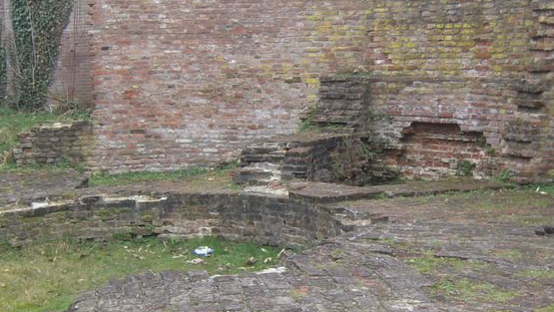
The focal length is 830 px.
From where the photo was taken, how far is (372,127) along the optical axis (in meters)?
12.4

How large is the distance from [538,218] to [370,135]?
4.55 m

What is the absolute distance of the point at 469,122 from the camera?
1121 cm

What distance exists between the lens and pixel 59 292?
30.3 ft

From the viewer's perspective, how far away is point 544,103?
1009 cm

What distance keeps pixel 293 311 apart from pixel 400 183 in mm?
6873

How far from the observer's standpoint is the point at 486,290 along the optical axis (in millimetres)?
5428

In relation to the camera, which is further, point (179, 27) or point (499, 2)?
point (179, 27)

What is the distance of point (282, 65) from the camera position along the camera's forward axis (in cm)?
1336

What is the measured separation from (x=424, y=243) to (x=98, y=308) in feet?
9.43

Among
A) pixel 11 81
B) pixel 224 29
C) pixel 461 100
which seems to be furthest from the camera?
pixel 11 81

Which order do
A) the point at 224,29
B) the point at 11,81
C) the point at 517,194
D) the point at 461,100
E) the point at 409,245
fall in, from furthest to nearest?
the point at 11,81 → the point at 224,29 → the point at 461,100 → the point at 517,194 → the point at 409,245

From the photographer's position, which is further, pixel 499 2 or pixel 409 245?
pixel 499 2

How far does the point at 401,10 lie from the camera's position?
12195mm

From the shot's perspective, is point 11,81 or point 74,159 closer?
point 74,159

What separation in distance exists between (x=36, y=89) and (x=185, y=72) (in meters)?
4.67

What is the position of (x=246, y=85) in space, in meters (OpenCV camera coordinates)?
(-0.47, -1.13, 13.56)

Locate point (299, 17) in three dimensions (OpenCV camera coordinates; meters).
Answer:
(0.36, -2.19, 13.25)

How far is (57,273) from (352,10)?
5946 millimetres

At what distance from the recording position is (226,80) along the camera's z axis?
1363 centimetres

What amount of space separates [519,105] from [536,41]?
83 centimetres

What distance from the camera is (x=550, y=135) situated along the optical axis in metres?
10.1

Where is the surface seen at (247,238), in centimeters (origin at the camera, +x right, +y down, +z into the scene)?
(-38, 109, 1103)
